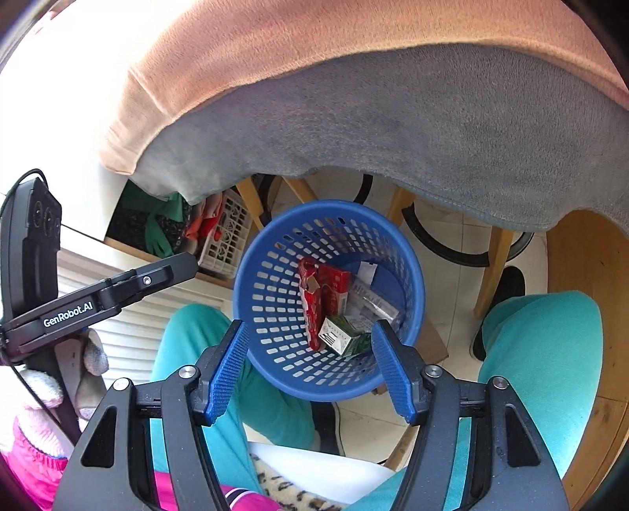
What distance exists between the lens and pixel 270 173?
0.891ft

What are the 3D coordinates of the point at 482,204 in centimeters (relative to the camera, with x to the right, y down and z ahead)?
(13.1, -4.2, 14.6)

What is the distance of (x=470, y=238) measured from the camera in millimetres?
549

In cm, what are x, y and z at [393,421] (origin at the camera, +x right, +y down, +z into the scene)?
(22.8, 43.7, 52.6)

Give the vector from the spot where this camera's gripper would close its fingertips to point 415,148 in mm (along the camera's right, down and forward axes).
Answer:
(72, -114, 14)

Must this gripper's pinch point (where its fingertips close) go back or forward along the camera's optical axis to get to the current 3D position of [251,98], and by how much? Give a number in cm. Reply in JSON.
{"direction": "forward", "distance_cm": 2.1}

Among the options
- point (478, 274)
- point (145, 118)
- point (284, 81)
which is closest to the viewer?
point (284, 81)

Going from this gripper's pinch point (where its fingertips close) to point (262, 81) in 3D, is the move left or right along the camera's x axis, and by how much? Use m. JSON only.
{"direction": "left", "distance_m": 0.033}

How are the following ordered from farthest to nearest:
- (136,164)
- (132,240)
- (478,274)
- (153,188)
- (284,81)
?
(132,240)
(478,274)
(153,188)
(136,164)
(284,81)

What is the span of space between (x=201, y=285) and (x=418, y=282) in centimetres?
61.2

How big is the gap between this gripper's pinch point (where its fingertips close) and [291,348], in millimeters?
269

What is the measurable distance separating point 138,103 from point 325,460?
43.8cm

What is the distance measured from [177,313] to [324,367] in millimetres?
267

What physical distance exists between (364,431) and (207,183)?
0.70 meters

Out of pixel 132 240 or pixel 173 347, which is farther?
pixel 132 240

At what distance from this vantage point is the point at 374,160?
0.618ft

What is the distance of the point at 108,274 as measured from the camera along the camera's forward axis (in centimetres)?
42.9

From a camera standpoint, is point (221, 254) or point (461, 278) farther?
point (221, 254)

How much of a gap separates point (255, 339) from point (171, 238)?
0.46 m

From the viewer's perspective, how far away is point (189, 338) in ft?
1.07

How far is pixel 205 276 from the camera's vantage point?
680mm

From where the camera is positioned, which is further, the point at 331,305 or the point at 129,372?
the point at 129,372

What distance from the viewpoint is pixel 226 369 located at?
0.08m

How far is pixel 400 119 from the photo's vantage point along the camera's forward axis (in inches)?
4.94

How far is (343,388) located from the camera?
25.5 cm

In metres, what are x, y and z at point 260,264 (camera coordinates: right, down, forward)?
(-0.074, 0.005, 0.354)

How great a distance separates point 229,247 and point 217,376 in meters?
0.70
